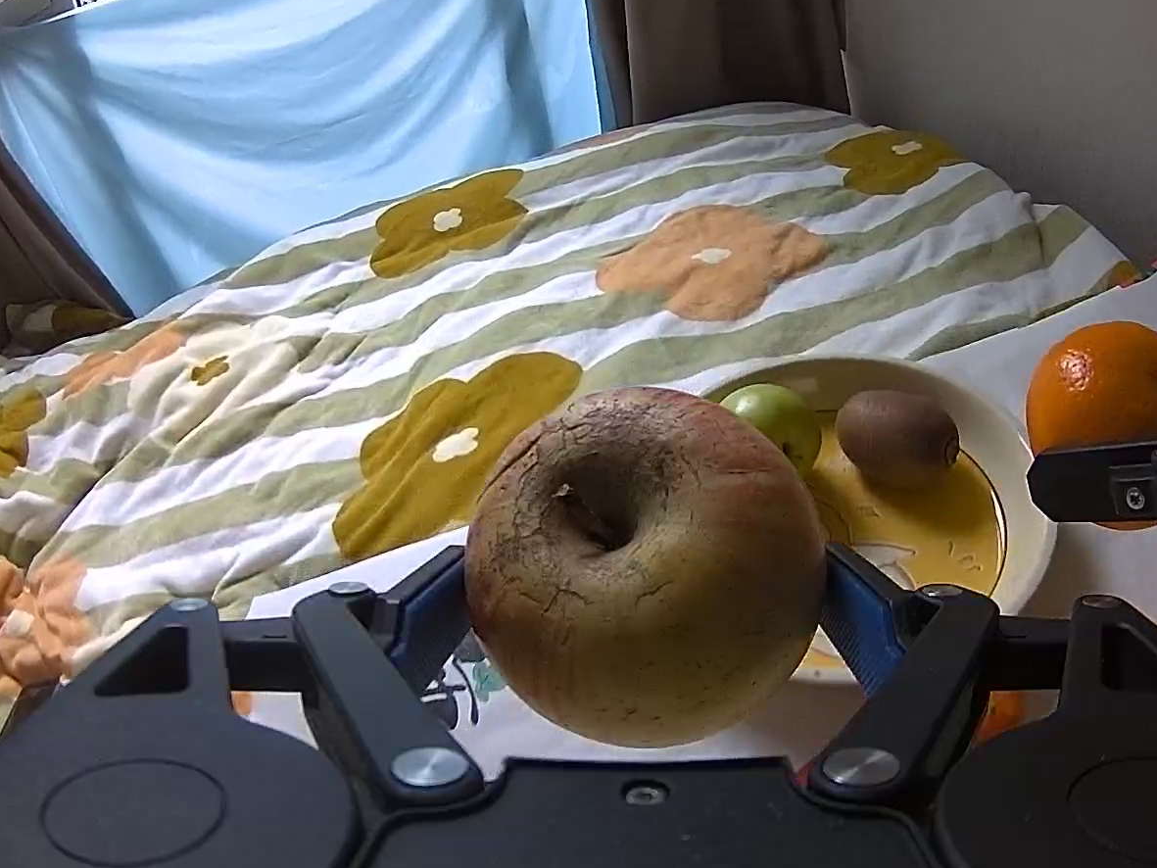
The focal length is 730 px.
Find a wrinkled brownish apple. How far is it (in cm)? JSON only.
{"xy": [644, 565], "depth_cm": 11.5}
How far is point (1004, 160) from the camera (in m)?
1.154
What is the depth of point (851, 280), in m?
0.856
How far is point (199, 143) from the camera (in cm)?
126.2
